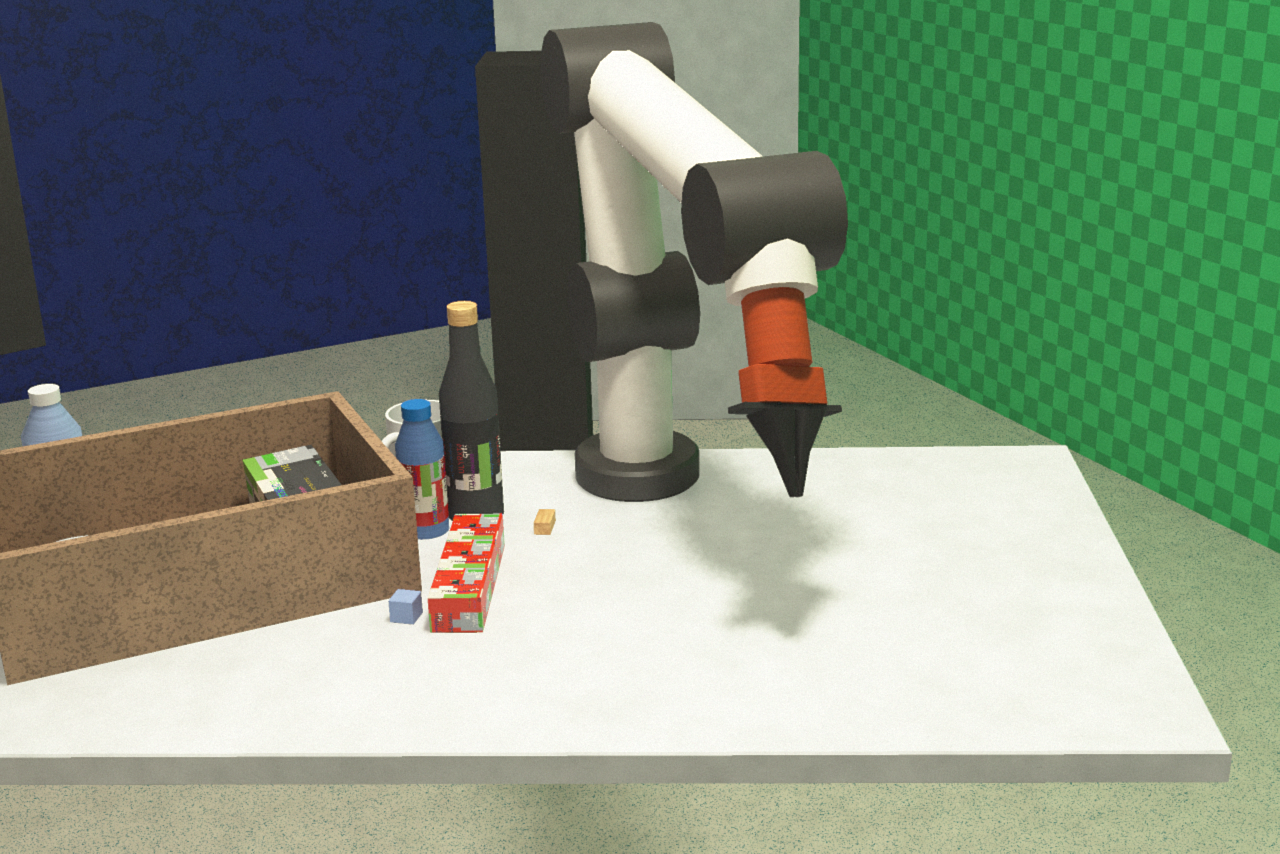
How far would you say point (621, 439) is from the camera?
1.772m

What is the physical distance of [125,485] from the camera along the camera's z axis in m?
1.685

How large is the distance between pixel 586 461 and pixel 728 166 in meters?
0.481

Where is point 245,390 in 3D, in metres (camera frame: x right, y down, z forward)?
(-1.163, -0.108, 4.860)

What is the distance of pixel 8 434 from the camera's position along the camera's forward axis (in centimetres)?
458.1

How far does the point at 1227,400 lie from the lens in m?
3.760

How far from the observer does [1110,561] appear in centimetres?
161.1

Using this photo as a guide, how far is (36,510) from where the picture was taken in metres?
1.654

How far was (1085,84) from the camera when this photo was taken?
3.980 metres

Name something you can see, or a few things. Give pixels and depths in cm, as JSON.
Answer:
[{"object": "block", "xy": [405, 606], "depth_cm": 152.1}, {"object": "box", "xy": [466, 574], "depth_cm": 153.8}]

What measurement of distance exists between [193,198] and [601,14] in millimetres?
1466

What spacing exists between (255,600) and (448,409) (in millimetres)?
290

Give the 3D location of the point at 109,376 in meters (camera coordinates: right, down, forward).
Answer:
(-1.586, -0.151, 4.927)

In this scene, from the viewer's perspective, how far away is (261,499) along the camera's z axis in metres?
1.641

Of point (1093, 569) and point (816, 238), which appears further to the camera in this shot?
point (1093, 569)

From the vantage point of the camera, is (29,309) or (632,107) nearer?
(632,107)

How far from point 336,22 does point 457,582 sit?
3.700 metres

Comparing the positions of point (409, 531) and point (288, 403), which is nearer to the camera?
point (409, 531)
